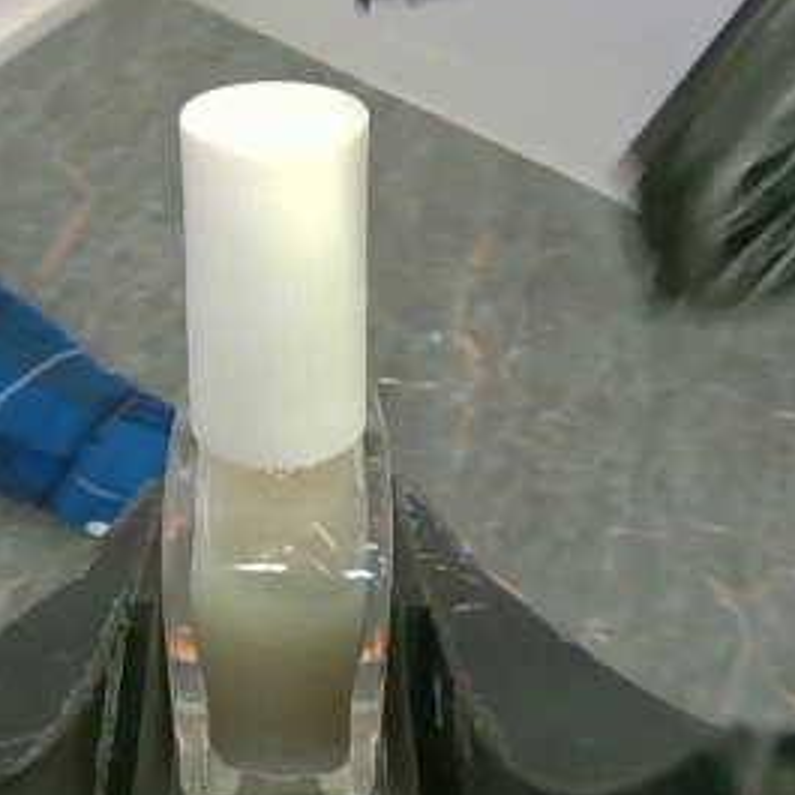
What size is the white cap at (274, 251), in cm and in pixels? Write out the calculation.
True span ~ 3.3 cm
Endpoints: (274, 85), (274, 466)
Span in the image = 466 - 85 = 381 px
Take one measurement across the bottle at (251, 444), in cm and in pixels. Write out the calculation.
True span ~ 2.1 cm
Endpoints: (172, 444), (385, 444)
Span in the image = 385 - 172 = 213 px
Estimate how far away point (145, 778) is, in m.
0.095
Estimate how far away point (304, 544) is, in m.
0.105
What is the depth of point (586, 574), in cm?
60.9
